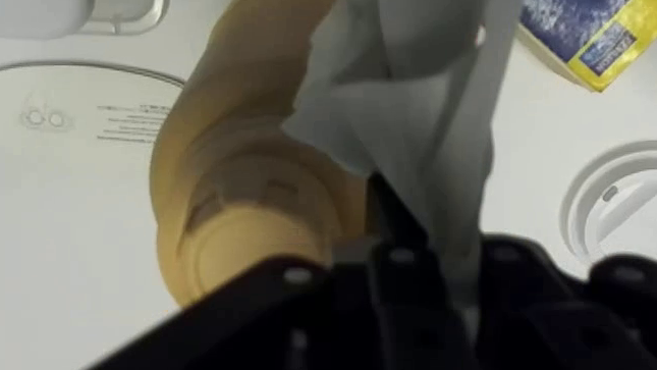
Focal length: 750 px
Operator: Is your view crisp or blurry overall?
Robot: Rather blurry
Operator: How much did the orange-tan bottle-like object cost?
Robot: I can't tell its price from the photo.
Operator: Quick one: depth of the towel @ (429,5) (inches)?
Robot: Approximately 5.8 inches
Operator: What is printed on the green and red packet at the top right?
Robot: The packet is yellow and blue
Operator: delta depth the spot at pixel (203,23) vs the spot at pixel (300,271) (inches)?
Robot: Approximately 11.6 inches
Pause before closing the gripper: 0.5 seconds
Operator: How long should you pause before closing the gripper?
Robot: I should pause for 0.5 seconds.
